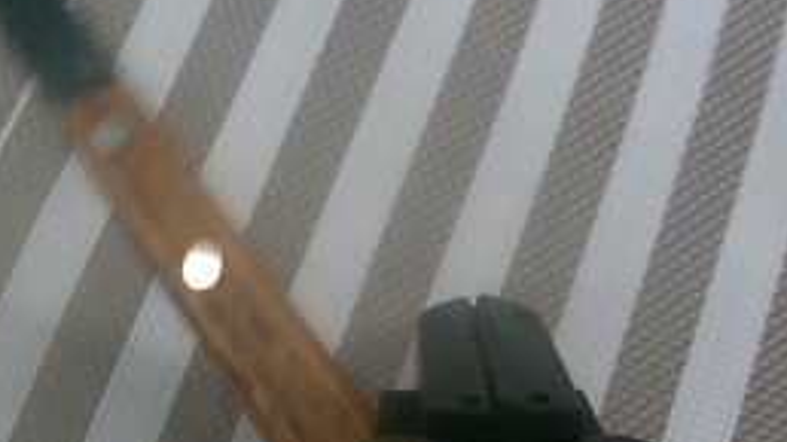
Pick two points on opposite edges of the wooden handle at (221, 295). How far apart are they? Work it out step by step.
Actual size ≈ 1.4 cm
Edges: (189, 317), (262, 268)
Apparent size = √((262 - 189)² + (317 - 268)²) = 88 px
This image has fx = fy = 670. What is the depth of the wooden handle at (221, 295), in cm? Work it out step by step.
Distance from the camera = focal length × actual size / apparent size = 670 × 1.4 / 88 = 10.7 cm
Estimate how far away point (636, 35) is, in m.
0.12
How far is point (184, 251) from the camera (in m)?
0.11
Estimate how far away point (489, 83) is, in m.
0.12
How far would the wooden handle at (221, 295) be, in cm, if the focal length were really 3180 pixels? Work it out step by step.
Distance from the camera = focal length × actual size / apparent size = 3180 × 1.4 / 88 = 50.6 cm
